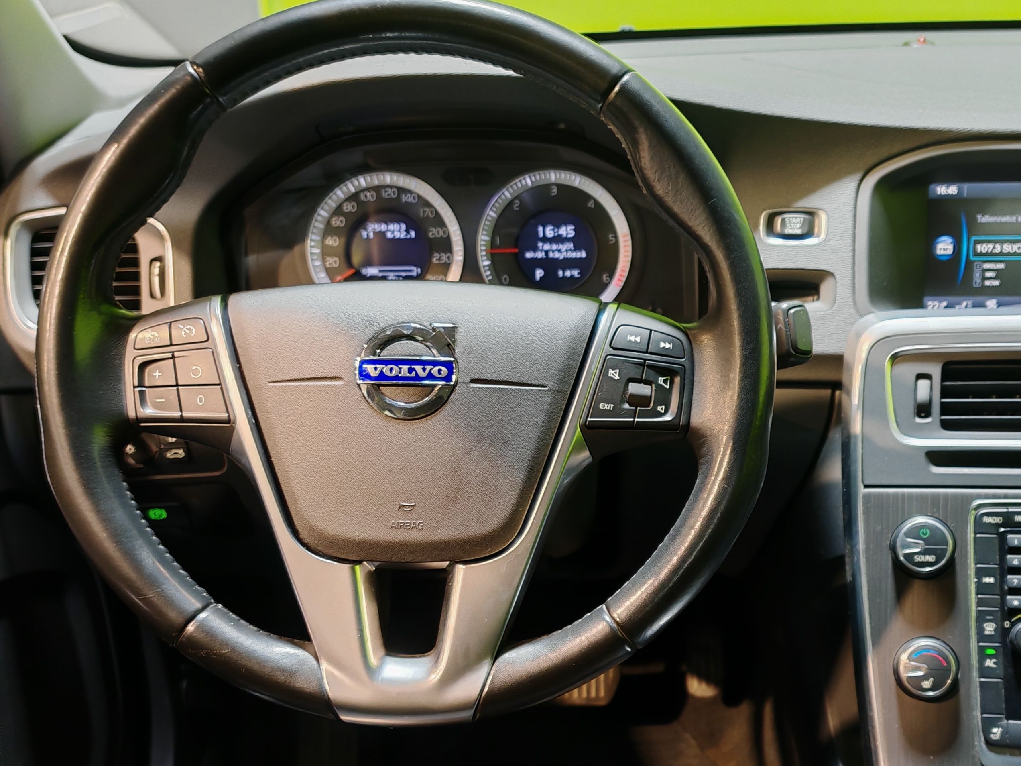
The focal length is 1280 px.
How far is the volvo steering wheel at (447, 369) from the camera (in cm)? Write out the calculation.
Edge pixels: (36, 360), (771, 360)
Actual size ~ 38.6 cm
Apparent size = 771 - 36 = 735 px
Distance from the camera = focal length * actual size / apparent size = 1280 * 38.6 / 735 = 67.2 cm
